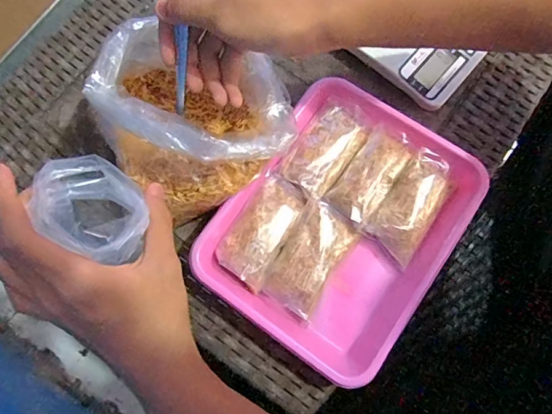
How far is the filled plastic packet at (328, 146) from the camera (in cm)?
37.0
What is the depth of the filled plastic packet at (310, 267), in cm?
35.5
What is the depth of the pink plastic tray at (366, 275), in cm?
36.0
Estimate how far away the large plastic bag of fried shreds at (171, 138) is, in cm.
33.7
